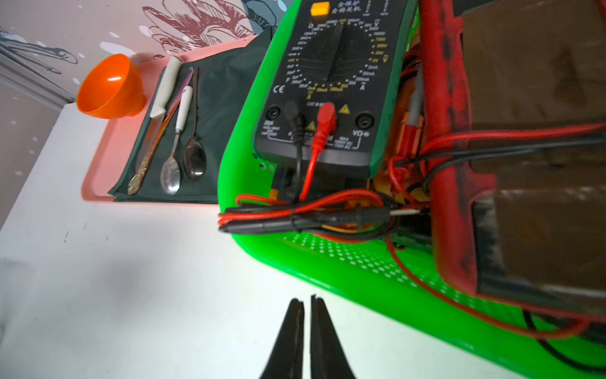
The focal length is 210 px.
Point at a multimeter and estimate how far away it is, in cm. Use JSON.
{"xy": [339, 65], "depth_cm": 12.4}
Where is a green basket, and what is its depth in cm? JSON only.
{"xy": [356, 271], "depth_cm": 12.6}
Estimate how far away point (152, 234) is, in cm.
29.6
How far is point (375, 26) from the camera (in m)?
0.123
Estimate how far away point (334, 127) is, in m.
0.112
